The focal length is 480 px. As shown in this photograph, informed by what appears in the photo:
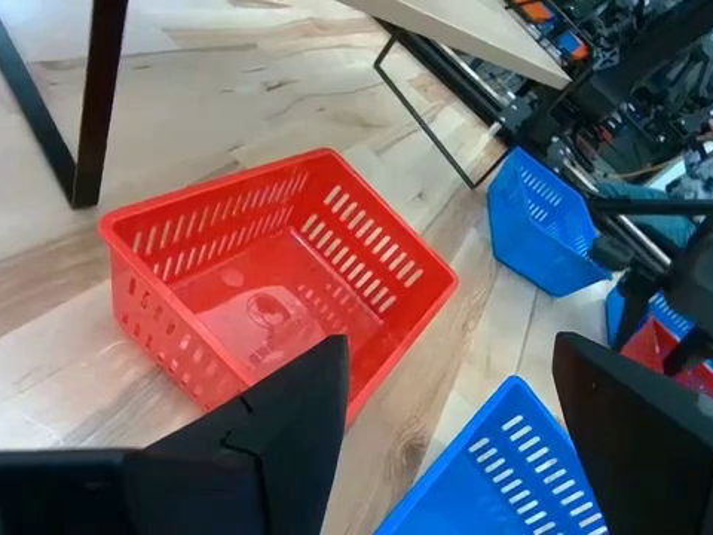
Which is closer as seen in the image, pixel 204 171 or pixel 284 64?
pixel 204 171

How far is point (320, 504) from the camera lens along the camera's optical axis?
0.09 m

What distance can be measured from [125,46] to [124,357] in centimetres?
23.9

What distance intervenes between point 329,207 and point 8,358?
0.17m

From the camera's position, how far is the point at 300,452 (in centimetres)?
7.4

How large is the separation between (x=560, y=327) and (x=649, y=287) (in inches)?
3.76

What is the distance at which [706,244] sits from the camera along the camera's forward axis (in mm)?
340

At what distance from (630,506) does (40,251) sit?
0.794 ft

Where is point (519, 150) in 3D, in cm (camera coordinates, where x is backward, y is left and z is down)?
(-52.7, -18.3, -13.1)

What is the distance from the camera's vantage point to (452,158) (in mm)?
564

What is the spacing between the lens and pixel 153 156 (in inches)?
11.75

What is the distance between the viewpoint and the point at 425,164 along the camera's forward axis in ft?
1.67

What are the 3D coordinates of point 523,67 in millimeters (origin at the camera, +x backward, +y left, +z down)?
(-374, -134, -161)

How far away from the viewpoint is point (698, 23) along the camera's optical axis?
0.52m

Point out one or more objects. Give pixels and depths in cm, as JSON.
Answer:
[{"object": "red basket", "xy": [268, 290], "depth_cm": 27.9}]

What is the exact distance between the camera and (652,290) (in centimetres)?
37.7

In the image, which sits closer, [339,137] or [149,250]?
[149,250]

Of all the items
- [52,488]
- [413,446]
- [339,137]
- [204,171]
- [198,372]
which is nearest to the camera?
[52,488]
